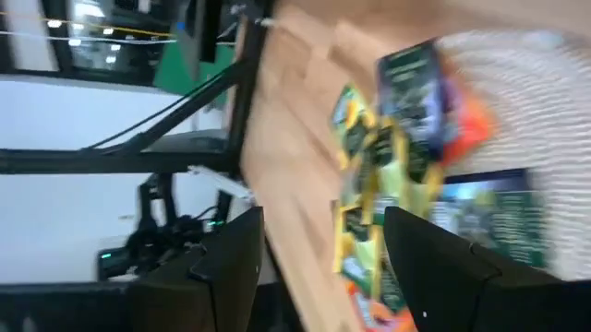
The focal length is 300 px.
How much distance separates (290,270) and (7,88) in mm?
2770

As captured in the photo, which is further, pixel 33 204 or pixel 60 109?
pixel 33 204

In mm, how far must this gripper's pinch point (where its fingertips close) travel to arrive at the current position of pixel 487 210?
123

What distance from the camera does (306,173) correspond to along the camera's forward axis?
40.2 centimetres

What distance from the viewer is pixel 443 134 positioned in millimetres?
199

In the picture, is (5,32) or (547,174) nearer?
(547,174)

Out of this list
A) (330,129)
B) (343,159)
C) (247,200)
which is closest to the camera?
(343,159)

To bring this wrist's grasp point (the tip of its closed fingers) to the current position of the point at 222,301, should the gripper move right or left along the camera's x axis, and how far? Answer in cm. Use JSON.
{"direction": "left", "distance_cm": 2.8}

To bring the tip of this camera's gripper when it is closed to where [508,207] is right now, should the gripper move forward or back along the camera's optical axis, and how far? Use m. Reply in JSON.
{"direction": "forward", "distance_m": 0.060}

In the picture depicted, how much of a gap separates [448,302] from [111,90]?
2907 mm

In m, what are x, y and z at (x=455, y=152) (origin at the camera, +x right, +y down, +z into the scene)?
(0.102, -0.009, 0.196)

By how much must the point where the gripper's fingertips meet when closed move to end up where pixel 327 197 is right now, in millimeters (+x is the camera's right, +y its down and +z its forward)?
(21, 18, 247)

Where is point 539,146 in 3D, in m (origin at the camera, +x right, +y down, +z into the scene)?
(0.128, -0.011, 0.159)

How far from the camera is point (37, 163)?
0.50 m

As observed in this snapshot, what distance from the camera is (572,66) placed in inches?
5.85

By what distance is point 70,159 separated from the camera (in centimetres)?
51.8

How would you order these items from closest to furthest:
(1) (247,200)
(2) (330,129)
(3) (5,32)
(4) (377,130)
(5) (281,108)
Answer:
(4) (377,130) < (2) (330,129) < (5) (281,108) < (1) (247,200) < (3) (5,32)

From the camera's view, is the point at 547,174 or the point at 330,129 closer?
the point at 547,174

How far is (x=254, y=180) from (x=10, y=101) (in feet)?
8.46

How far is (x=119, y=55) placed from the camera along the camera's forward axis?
99.92 inches

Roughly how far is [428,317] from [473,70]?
0.568 feet

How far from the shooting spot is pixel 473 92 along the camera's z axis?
0.19 m

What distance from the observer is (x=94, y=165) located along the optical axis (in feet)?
1.77

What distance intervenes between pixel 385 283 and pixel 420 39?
20.4cm

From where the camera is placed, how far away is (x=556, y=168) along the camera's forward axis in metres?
0.15

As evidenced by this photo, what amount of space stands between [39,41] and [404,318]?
304.7 centimetres

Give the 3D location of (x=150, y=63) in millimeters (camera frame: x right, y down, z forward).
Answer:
(-1347, -929, 2663)
